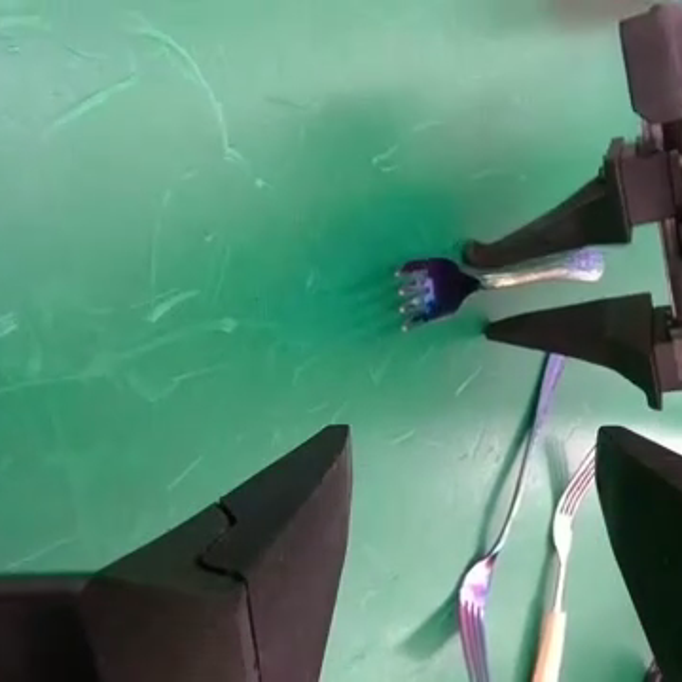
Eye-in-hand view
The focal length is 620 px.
**Question:** With the photo rotated by one half turn, is the shiny iridescent blue fork at <440, 283> to the left or right of the handle at <550, 633>? Return JSON.
**Answer:** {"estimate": "right"}

**Question:** Suppose a fan blew on the handle at <550, 633> from the side that faces away from the centre of the picture. Which way would it get pushed, right or left? Return JSON.
**Answer:** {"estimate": "left"}

